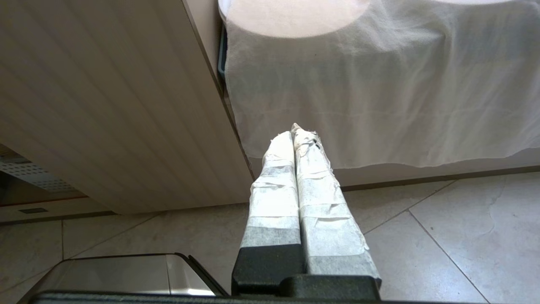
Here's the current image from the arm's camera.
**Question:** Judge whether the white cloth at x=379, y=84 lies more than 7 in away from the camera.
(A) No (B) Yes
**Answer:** B

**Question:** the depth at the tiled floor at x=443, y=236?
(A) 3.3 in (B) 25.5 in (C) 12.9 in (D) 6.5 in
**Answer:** B

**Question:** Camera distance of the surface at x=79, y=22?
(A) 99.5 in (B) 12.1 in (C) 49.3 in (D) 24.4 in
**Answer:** B

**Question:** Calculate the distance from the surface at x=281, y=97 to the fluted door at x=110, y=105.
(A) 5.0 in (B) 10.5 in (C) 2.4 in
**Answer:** B

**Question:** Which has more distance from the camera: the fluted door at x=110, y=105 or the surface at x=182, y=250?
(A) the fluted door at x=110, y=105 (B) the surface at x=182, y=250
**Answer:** B

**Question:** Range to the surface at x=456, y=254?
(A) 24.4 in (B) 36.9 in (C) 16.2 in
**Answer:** A

